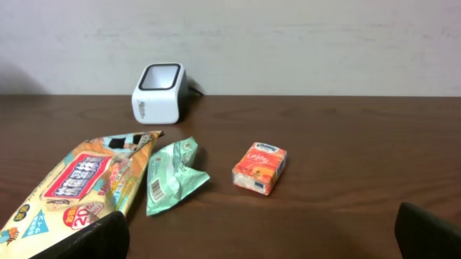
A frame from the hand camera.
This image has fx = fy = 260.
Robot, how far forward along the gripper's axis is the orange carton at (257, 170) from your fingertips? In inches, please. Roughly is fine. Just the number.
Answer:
8
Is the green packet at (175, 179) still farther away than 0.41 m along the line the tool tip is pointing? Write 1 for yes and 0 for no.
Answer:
0
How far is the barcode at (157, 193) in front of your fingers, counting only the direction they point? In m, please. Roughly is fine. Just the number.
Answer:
0.18
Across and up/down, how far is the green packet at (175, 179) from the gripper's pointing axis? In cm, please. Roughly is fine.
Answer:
left: 10, down: 10
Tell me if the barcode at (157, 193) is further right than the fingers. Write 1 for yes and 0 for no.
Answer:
0
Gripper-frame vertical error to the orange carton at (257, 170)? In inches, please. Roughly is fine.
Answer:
down: 4
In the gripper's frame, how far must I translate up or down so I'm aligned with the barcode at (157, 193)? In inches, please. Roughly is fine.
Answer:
down: 5
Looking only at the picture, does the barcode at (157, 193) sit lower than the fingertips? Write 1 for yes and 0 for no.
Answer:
0
